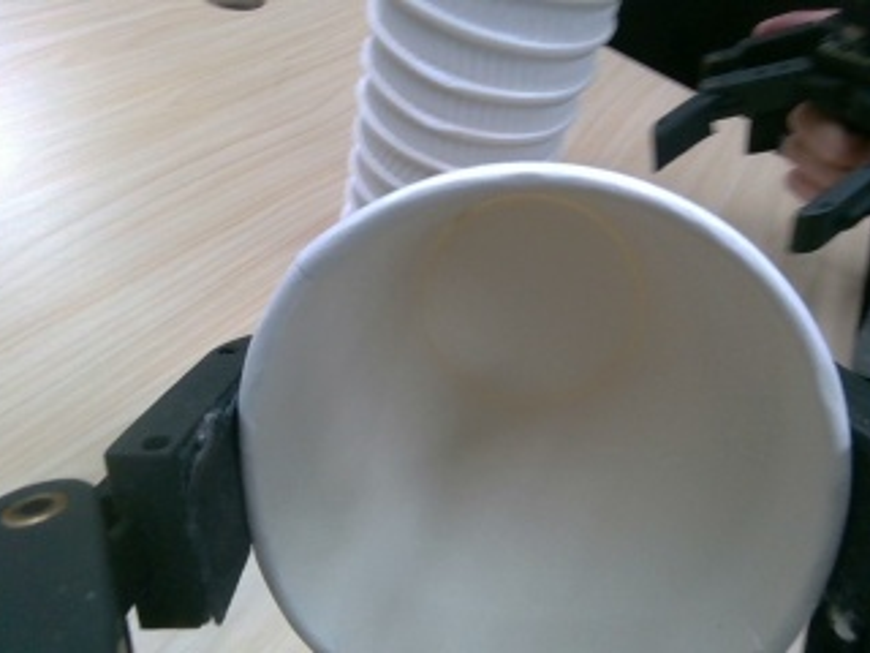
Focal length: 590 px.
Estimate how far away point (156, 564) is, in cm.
6.5
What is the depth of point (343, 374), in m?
0.09
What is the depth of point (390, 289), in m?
0.10
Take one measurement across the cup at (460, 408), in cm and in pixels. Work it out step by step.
Physical span ~ 7.2 cm
Endpoints: (240, 408), (844, 408)
Apparent span = 844 - 240 = 604 px
